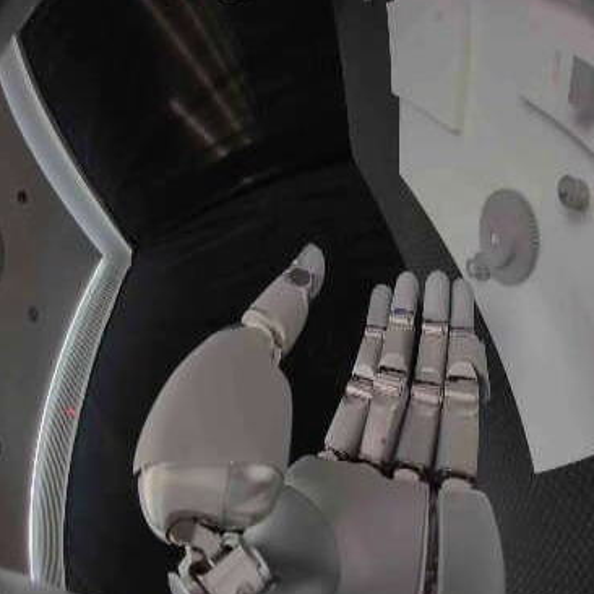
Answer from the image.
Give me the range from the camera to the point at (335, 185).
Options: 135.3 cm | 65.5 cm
135.3 cm
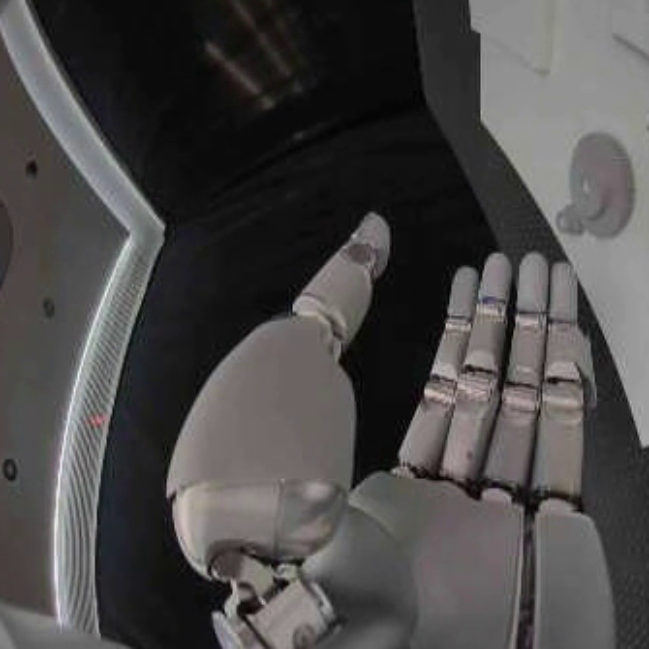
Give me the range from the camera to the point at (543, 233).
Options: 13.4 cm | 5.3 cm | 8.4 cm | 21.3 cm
21.3 cm
